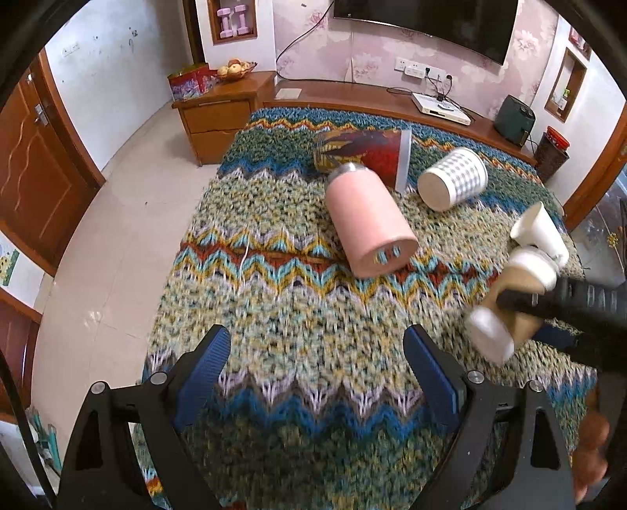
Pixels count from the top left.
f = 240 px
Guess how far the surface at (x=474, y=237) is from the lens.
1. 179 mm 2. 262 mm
2
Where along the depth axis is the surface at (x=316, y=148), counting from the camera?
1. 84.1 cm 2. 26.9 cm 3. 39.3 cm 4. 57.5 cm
2
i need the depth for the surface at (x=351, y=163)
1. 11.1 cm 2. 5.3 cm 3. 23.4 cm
3
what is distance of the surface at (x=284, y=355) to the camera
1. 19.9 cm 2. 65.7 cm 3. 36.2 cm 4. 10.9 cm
1
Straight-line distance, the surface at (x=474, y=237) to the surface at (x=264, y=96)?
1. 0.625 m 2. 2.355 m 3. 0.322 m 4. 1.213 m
4
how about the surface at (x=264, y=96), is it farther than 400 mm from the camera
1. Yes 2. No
1
